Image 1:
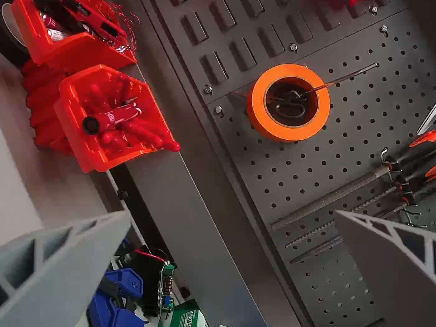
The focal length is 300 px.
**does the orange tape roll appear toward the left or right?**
right

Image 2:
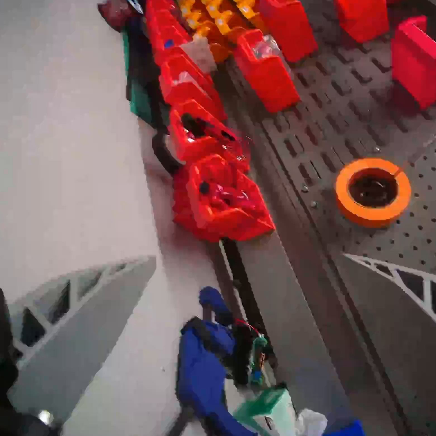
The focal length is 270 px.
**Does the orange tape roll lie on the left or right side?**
right

